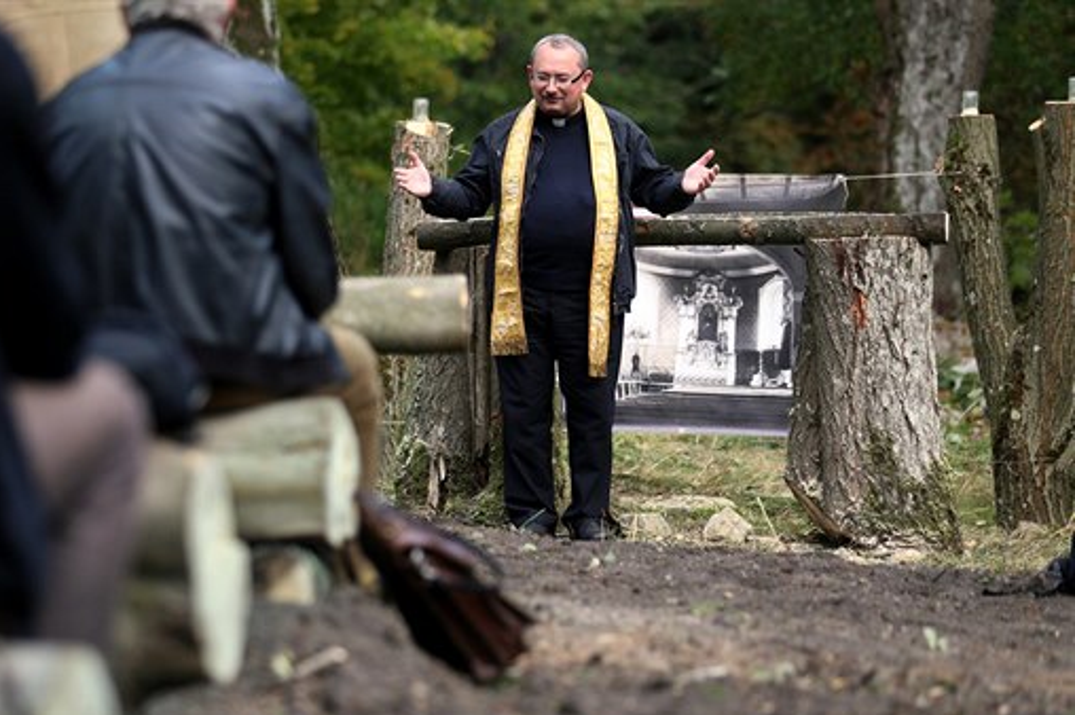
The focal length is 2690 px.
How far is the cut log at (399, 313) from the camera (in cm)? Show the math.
Edge pixels: (325, 317), (472, 313)
Actual size ≈ 40.6 cm
Size in pixels = √((472 − 325)² + (317 − 313)²) = 147 px
Depth = focal length × actual size / size in pixels = 2690 × 40.6 / 147 = 743.0 cm
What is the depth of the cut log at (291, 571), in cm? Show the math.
Edge pixels: (253, 574), (331, 574)
Actual size ≈ 18.2 cm
Size in pixels = 331 − 253 = 78 px
Depth = focal length × actual size / size in pixels = 2690 × 18.2 / 78 = 627.7 cm
